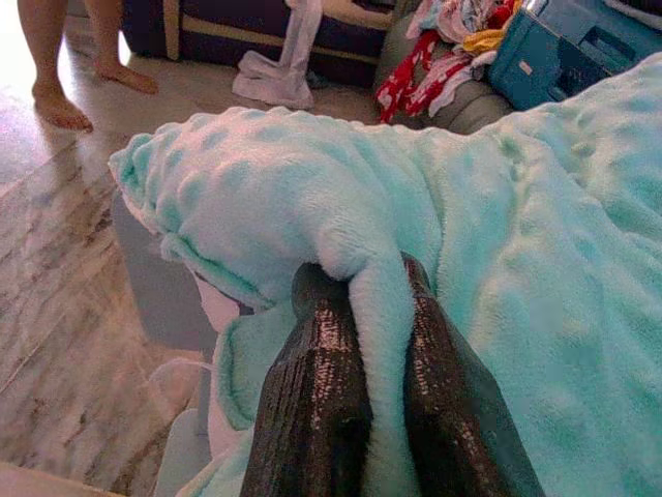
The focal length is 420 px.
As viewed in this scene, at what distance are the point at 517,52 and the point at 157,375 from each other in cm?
110.6

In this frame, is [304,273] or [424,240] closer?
[304,273]

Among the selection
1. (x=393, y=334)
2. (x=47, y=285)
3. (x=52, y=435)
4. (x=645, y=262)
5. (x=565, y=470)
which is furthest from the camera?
(x=47, y=285)

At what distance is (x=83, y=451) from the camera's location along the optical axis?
72.5 centimetres

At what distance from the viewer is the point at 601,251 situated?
0.392 ft

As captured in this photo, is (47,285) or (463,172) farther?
(47,285)

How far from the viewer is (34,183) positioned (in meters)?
1.075

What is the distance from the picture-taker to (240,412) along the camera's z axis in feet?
0.377

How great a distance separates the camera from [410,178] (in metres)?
0.119

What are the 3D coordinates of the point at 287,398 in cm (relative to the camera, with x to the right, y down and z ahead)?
(-0.7, 2.2, 6.2)

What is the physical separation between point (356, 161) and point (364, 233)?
38 millimetres

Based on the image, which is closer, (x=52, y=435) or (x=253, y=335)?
(x=253, y=335)

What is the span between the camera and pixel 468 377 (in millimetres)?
63

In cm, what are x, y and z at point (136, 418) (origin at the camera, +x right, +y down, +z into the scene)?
(-36.9, 31.5, 77.7)

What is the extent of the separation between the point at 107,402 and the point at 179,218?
822 millimetres

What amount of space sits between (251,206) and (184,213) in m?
0.033

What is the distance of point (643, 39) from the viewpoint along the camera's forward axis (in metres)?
0.747

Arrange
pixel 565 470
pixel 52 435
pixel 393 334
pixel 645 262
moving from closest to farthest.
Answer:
1. pixel 393 334
2. pixel 565 470
3. pixel 645 262
4. pixel 52 435

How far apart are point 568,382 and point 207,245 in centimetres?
9.6

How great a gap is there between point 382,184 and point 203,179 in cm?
4.7

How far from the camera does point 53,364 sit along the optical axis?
80.6 cm

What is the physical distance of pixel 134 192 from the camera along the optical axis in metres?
0.148

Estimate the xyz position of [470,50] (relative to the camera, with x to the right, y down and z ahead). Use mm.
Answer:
(382, -559, 1153)
